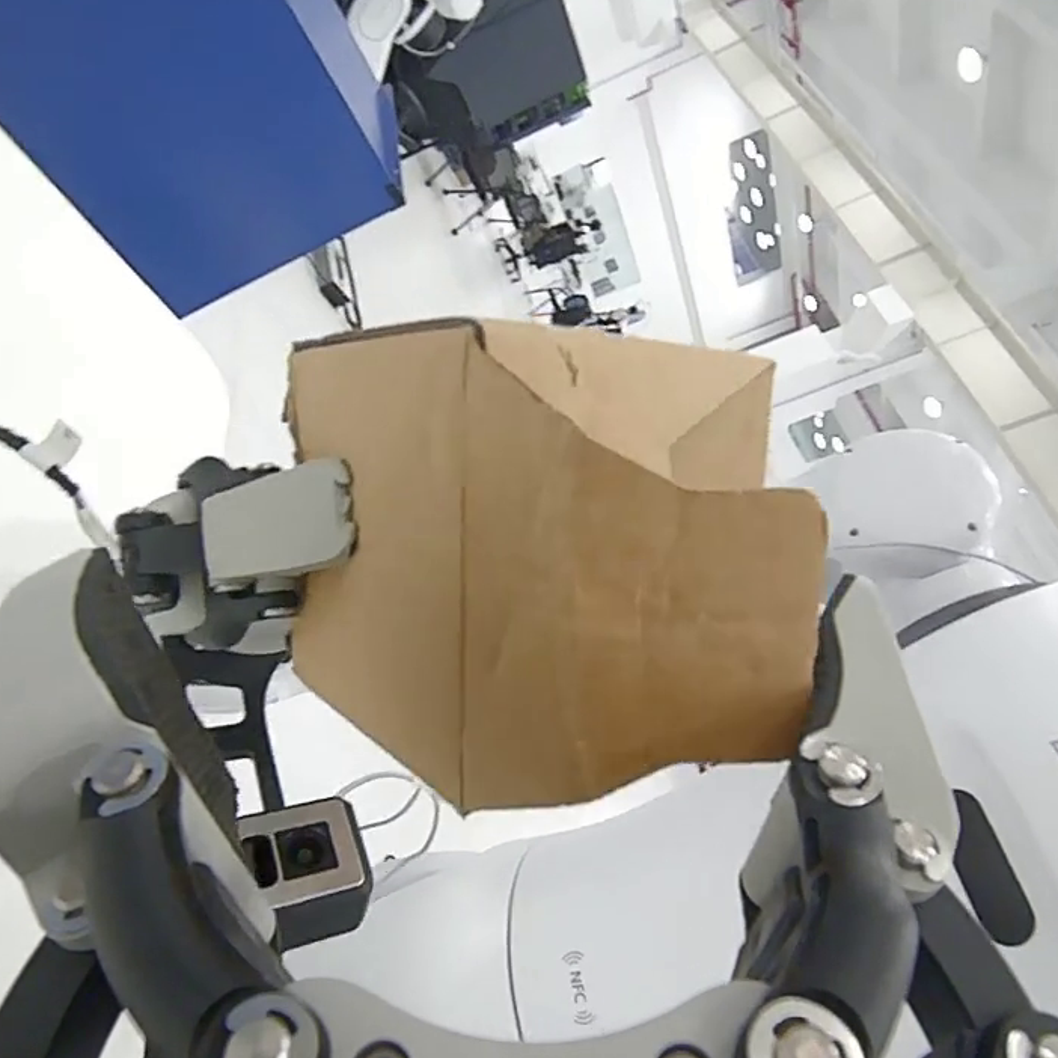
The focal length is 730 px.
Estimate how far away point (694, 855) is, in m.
0.425
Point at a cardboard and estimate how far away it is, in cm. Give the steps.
Position in the image: (573, 600)
Edges: (554, 329), (565, 802)
Size in pixels = sqrt((565 - 554)^2 + (802 - 329)^2) = 473 px
True size: about 7.7 cm
Depth = focal length * true size / size in pixels = 730 * 7.7 / 473 = 11.9 cm
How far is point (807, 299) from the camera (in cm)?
681.3
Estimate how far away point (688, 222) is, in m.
6.576
